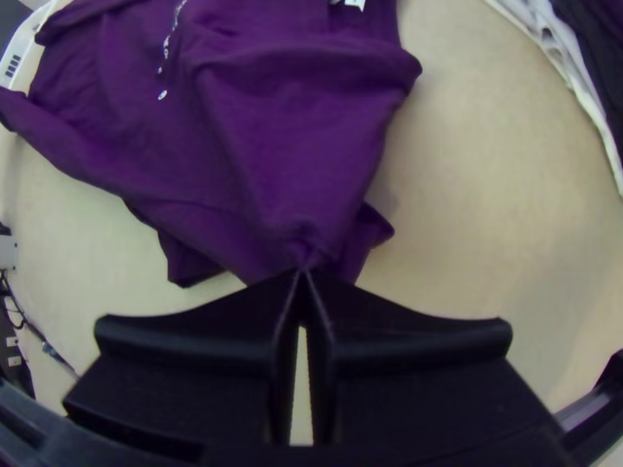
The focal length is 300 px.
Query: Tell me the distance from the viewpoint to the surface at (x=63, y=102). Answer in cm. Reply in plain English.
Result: 25.9 cm, roughly.
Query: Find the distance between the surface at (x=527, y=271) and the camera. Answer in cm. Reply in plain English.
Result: It's roughly 17.9 cm from the lens.
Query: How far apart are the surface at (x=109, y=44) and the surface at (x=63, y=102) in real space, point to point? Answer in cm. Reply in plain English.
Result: About 10.2 cm.
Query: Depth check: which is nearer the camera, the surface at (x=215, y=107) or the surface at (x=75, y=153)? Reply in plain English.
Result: The surface at (x=215, y=107) sits closer.
